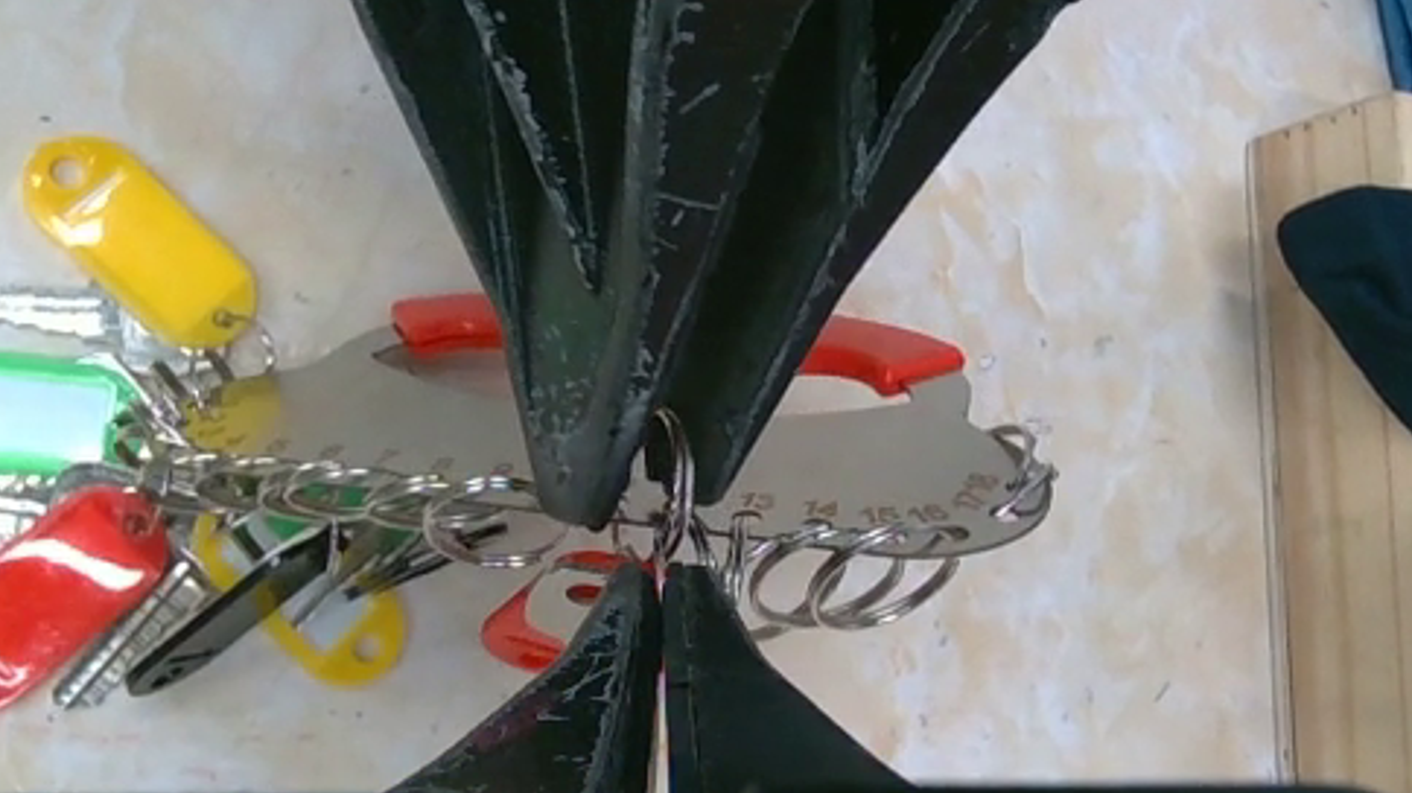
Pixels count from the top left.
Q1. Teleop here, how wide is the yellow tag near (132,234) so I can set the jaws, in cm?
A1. Approximately 2.2 cm.

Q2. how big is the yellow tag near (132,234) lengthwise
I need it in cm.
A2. Somewhere around 4.9 cm.

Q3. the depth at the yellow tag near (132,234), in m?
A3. Roughly 0.216 m.

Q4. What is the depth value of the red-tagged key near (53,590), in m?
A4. The red-tagged key near (53,590) sits about 0.199 m away.

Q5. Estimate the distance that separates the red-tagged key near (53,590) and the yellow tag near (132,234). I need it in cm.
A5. About 6.8 cm.

